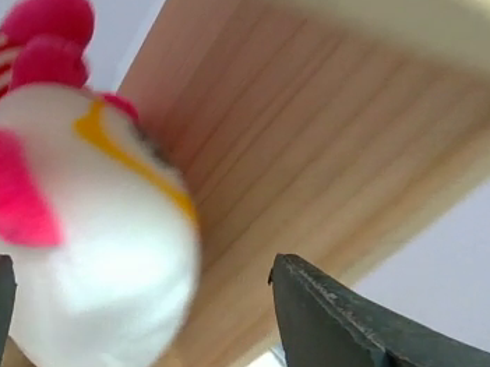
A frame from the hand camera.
1. What's the spacing between the jaw tips and the white-faced stuffed toy at [91, 232]? [centimeters]
Approximately 2.2 cm
